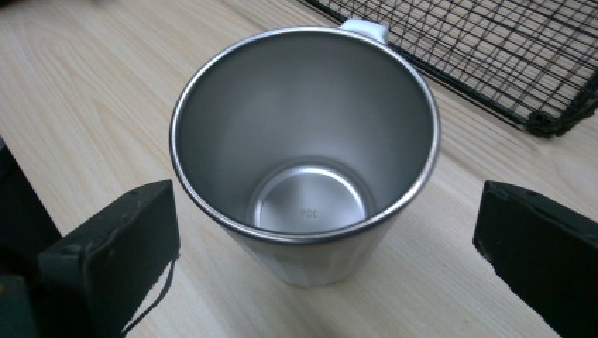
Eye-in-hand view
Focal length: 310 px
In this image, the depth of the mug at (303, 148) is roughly 17.2 centimetres.
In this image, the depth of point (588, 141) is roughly 20.1 centimetres.
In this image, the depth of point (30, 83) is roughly 26.3 centimetres.
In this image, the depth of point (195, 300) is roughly 16.8 centimetres.
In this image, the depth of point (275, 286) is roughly 16.9 centimetres.
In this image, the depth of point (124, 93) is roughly 25.1 centimetres.
